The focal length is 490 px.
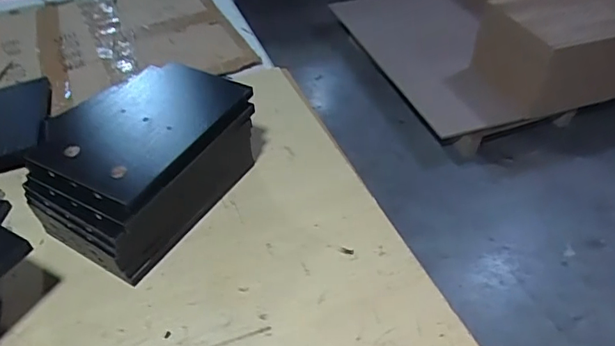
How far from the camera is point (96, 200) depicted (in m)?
0.457

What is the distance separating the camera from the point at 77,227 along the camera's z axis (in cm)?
47.4

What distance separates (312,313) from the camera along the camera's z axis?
468mm

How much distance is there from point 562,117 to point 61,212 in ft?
5.707

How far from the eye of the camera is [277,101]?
657 millimetres

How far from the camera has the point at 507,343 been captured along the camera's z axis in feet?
4.304

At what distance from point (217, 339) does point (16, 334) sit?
18.9 centimetres

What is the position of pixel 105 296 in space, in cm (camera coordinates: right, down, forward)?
(-19.9, 12.2, 48.8)

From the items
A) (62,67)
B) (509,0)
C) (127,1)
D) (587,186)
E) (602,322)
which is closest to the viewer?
(62,67)

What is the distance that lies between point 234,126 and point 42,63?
18.10 inches

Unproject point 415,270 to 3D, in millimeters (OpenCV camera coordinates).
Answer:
(109, 99, 497)

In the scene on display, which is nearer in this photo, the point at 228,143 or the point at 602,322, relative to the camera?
the point at 228,143

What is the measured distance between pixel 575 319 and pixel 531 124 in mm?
691

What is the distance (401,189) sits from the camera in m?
1.555

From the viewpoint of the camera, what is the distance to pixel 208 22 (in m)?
0.871

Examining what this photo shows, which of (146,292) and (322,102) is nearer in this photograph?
(146,292)

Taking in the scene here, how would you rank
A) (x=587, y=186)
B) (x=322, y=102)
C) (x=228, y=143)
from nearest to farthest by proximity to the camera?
1. (x=228, y=143)
2. (x=587, y=186)
3. (x=322, y=102)

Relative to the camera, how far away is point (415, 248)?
1.503m

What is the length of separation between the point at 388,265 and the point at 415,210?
107.3cm

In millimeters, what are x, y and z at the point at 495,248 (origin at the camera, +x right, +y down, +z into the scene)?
(578, 233, 1519)

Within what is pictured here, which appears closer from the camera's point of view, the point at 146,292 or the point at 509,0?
the point at 146,292

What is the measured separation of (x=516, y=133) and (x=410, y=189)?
1.559 feet

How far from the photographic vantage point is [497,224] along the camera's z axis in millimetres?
1557
